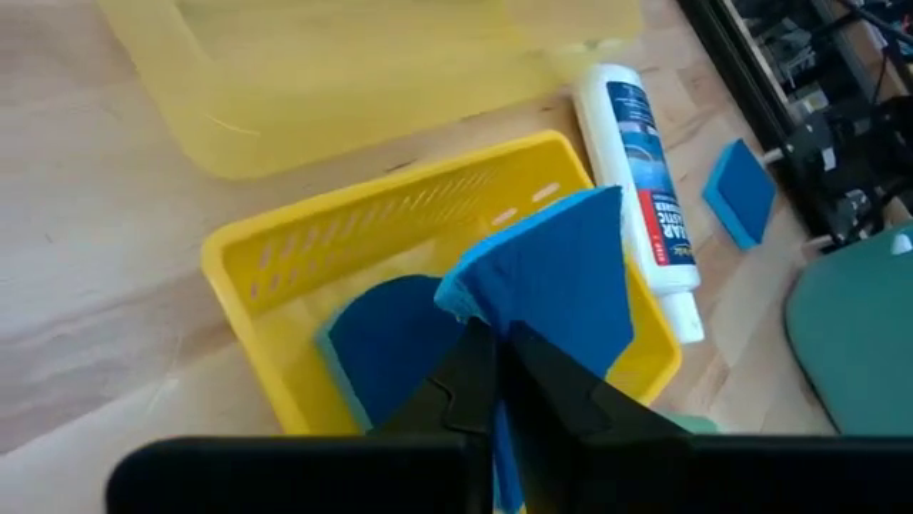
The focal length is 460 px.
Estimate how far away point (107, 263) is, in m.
0.143
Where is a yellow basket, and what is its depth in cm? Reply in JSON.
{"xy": [300, 257], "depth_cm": 14.3}
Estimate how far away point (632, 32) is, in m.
0.265
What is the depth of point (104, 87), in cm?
15.9
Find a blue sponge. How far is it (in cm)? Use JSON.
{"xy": [739, 190], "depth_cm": 40.2}
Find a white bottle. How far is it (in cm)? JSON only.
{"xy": [609, 97], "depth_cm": 28.9}
